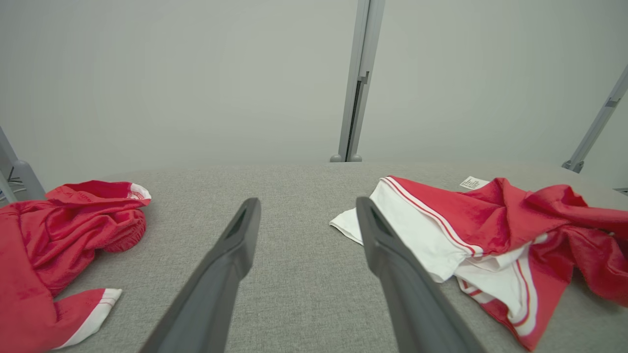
What's the depth to the spot at pixel (466, 246)?
[1] 25 cm [2] 52 cm
Answer:
[1]
How far back from the lens is the spot at pixel (159, 300)?
[1] 73 cm [2] 136 cm [3] 39 cm [4] 21 cm
Answer:
[4]
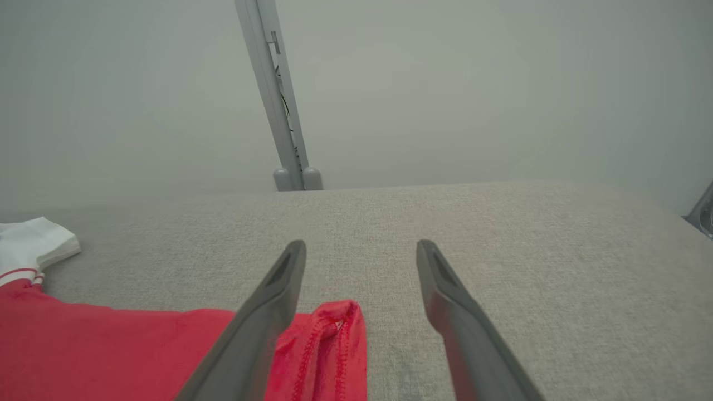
What's the depth to the spot at pixel (488, 113)?
[1] 54 cm [2] 37 cm
Answer:
[1]
How far back from the lens is the spot at pixel (533, 94)?
[1] 51 cm [2] 81 cm
Answer:
[1]
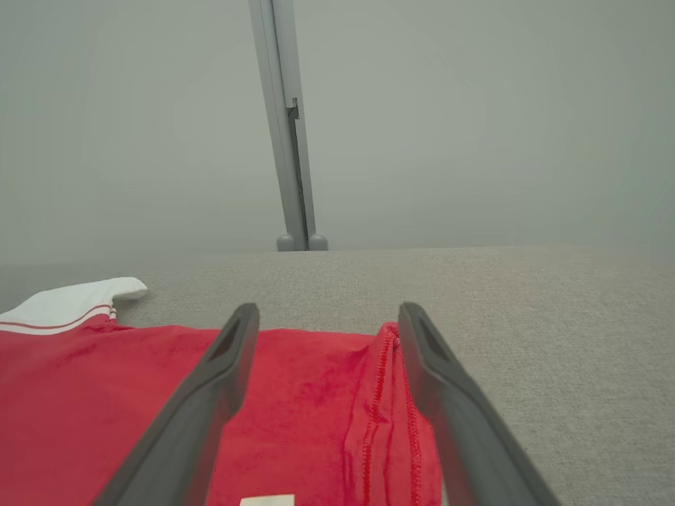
What's the depth to the spot at pixel (10, 332)?
[1] 10 cm [2] 17 cm [3] 47 cm [4] 28 cm
Answer:
[4]
How far back from the lens is the spot at pixel (422, 203)?
[1] 567 cm [2] 283 cm [3] 141 cm [4] 70 cm
Answer:
[4]
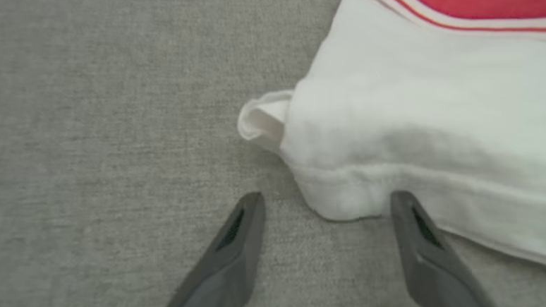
What's the depth to the spot at pixel (490, 290)?
[1] 9 cm [2] 20 cm
Answer:
[1]
How far back from the lens is the spot at pixel (219, 286)?
[1] 8 cm [2] 13 cm
Answer:
[1]
